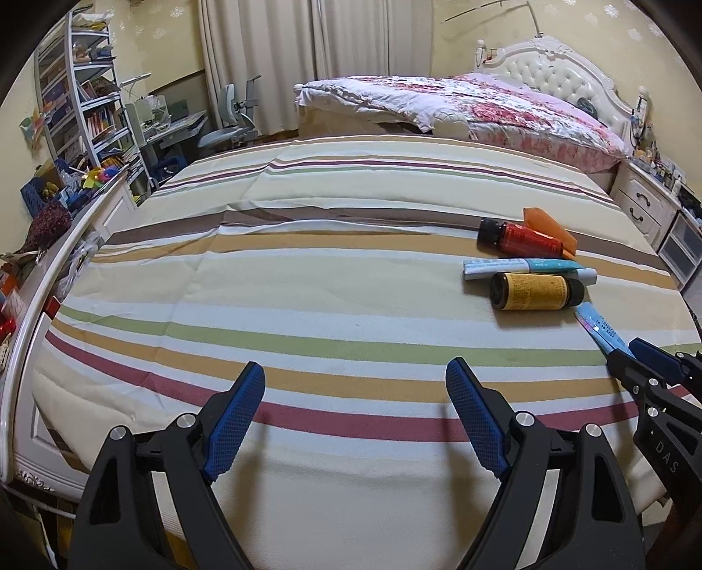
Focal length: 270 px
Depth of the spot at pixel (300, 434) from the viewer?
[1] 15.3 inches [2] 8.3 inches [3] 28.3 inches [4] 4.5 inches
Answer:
4
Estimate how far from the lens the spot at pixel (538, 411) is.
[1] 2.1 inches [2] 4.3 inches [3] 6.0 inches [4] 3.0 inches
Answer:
2
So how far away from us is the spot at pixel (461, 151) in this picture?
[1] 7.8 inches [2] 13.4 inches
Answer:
2
